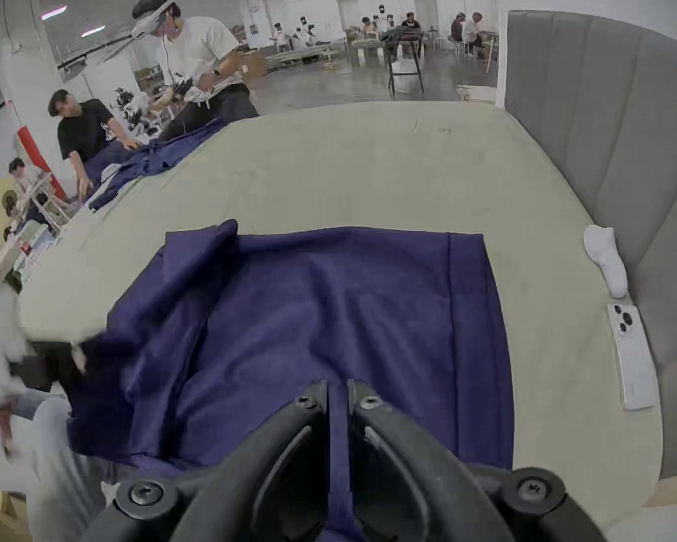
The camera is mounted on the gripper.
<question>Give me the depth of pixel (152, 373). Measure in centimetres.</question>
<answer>~25.9 centimetres</answer>
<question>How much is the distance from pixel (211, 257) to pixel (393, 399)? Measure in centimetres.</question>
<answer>~29.8 centimetres</answer>
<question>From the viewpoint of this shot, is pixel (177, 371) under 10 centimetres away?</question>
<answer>no</answer>
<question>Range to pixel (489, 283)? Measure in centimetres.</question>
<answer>~29.6 centimetres</answer>
